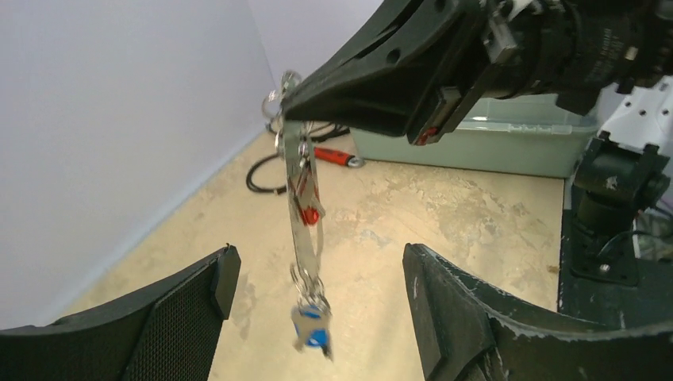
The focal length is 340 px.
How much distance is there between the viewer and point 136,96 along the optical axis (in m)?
0.66

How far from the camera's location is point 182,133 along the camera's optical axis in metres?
0.76

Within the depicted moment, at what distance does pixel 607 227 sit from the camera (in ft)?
1.47

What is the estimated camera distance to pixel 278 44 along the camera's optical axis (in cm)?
90.0

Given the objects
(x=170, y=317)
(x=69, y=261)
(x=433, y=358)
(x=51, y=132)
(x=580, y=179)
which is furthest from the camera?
(x=69, y=261)

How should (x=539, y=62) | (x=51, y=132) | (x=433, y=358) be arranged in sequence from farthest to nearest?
(x=51, y=132) > (x=539, y=62) > (x=433, y=358)

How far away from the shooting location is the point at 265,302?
1.670 ft

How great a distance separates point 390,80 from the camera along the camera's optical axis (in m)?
0.19

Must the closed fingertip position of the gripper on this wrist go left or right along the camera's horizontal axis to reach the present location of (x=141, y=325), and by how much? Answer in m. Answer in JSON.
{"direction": "left", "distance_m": 0.035}

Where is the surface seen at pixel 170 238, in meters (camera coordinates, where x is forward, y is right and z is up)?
(0.665, -0.336, -0.088)

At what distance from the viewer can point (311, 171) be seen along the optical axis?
0.22m

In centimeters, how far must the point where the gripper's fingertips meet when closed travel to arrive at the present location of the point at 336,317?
35.0

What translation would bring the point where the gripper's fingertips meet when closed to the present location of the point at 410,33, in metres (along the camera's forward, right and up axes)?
(0.014, 0.041, 0.101)

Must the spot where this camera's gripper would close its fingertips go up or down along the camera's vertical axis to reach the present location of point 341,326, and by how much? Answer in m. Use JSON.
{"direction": "down", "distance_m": 0.154}

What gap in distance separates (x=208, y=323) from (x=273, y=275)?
1.473ft

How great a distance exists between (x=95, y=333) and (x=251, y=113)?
0.93 meters

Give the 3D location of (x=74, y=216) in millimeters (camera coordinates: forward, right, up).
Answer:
(594, -470, -40)

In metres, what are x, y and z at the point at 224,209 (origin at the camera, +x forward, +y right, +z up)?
(0.703, -0.241, -0.032)

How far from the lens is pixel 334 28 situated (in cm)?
79.9

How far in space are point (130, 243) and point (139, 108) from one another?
0.27 m

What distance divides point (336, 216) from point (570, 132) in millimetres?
393

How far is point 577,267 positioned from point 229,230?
1.844 ft

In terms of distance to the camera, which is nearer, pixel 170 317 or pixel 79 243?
pixel 170 317

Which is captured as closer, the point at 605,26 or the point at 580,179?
the point at 605,26

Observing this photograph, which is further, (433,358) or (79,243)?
(79,243)

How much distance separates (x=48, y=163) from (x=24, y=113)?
0.08 metres

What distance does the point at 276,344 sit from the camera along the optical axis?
0.45 metres
